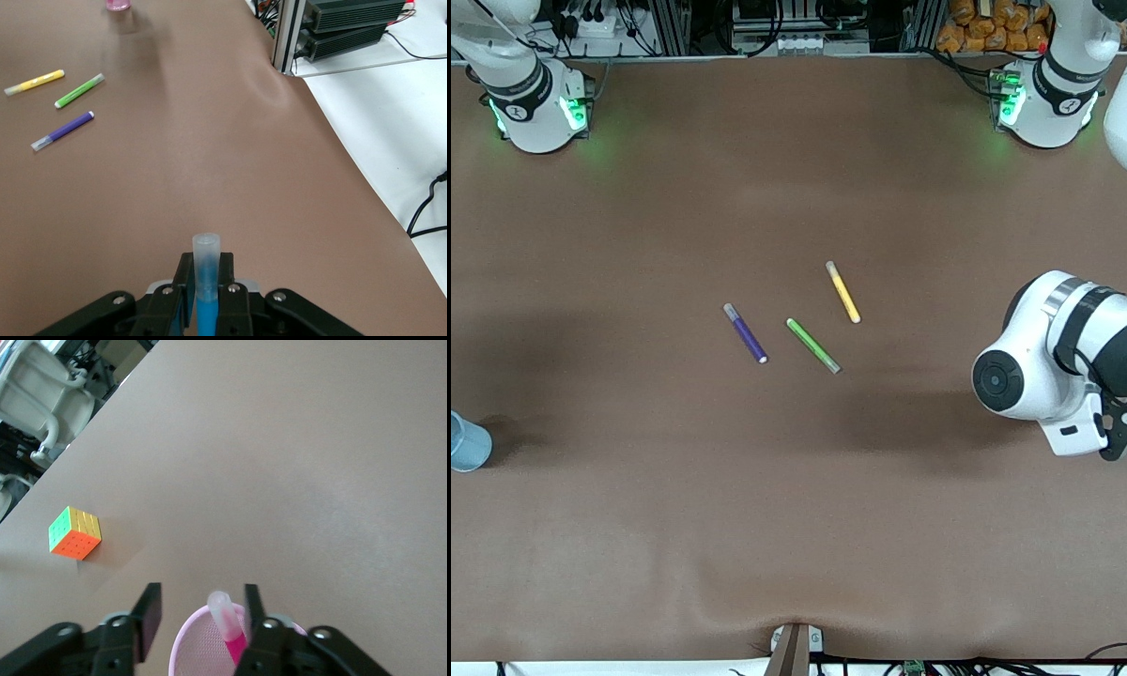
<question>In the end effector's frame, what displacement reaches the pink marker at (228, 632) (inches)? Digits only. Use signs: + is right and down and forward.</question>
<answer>+1, +1, +1</answer>
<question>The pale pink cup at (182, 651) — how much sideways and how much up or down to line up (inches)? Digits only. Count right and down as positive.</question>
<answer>-1, +2</answer>
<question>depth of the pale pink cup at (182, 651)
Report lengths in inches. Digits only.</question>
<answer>9</answer>
